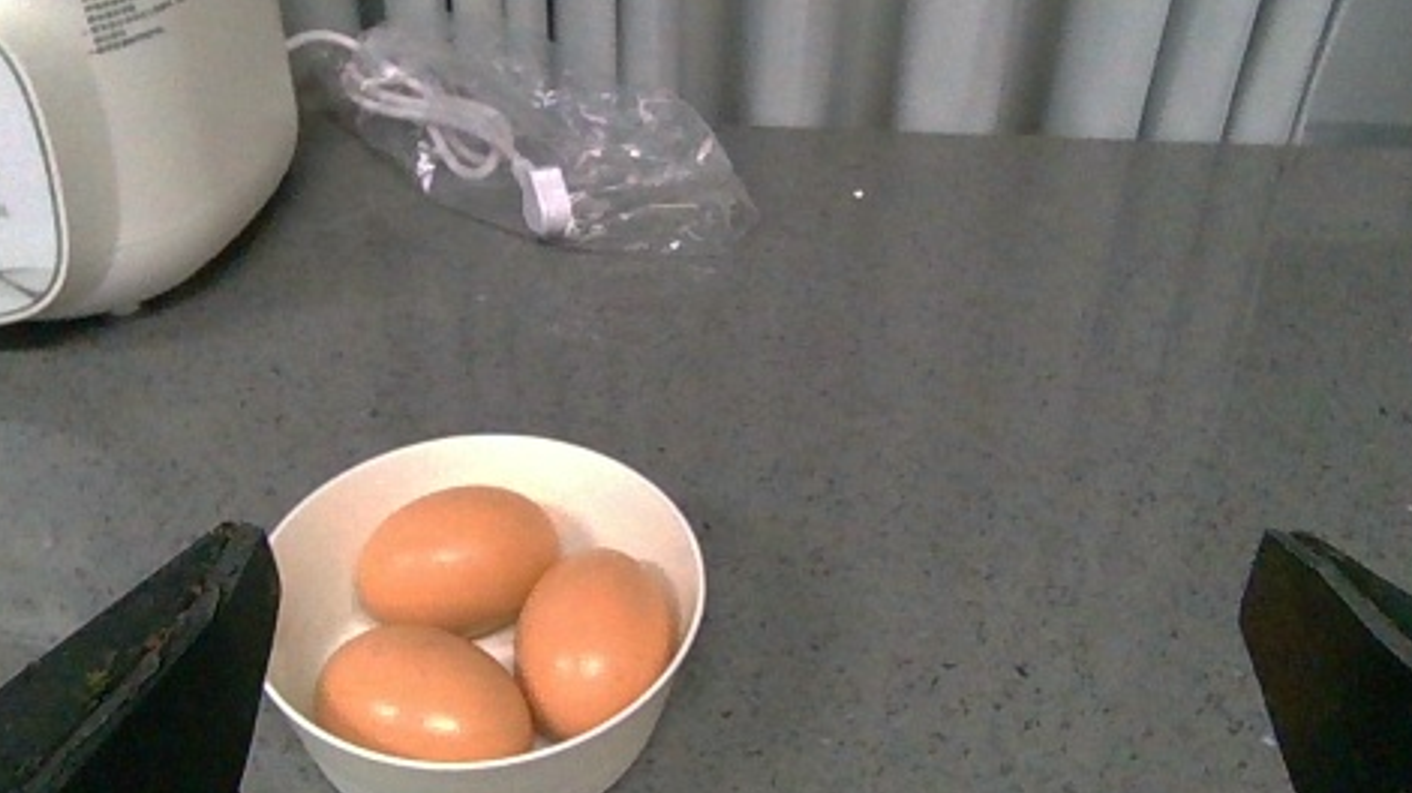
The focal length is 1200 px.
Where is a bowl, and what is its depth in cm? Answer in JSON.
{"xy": [602, 503], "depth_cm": 35.2}
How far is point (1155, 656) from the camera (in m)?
0.350
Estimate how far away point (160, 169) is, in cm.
45.8
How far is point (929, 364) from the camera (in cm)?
48.5
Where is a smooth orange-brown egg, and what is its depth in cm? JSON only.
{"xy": [410, 692], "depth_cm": 28.4}
